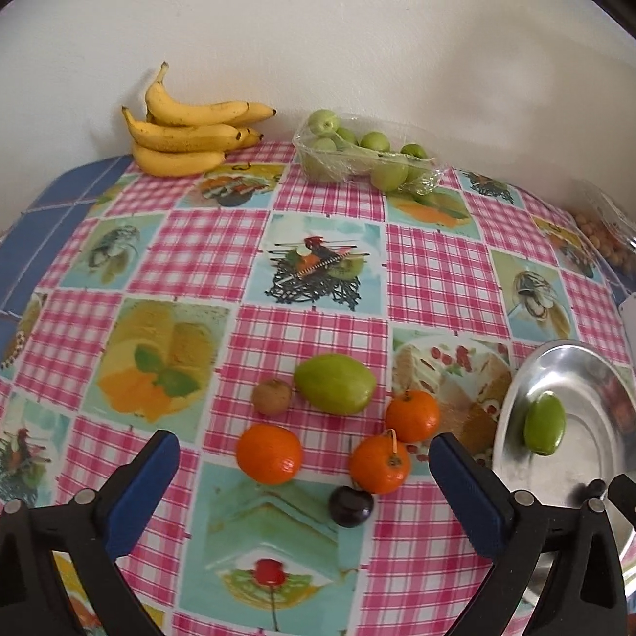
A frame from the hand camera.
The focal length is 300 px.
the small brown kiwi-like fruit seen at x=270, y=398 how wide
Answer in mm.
25 mm
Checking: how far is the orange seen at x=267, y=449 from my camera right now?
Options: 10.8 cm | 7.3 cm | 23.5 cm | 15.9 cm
15.9 cm
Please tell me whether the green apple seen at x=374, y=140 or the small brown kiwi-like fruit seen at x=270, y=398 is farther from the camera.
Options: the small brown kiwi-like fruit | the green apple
the green apple
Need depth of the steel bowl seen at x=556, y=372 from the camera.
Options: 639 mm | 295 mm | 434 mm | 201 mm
201 mm
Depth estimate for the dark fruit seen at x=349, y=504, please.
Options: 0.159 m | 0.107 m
0.159 m
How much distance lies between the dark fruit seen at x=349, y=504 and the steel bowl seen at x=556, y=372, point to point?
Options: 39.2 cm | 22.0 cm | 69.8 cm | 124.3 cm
22.0 cm
